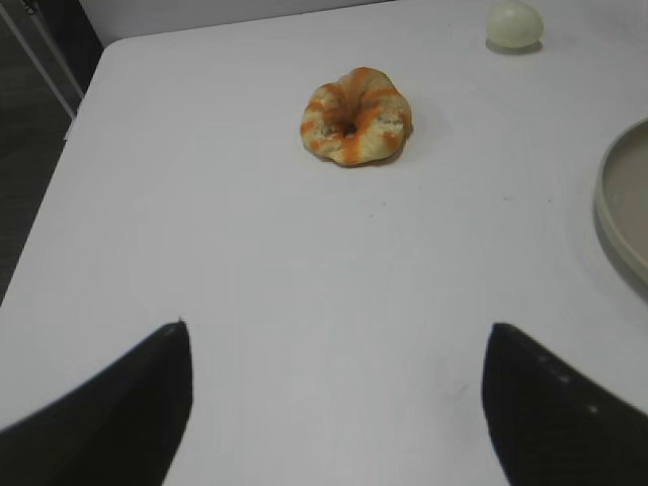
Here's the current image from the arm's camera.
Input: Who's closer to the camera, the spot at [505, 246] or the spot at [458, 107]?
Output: the spot at [505, 246]
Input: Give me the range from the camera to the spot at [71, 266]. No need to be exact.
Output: 0.39 m
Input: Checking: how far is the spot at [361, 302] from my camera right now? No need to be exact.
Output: 0.36 m
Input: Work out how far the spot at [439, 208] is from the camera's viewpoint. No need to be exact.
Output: 0.41 m
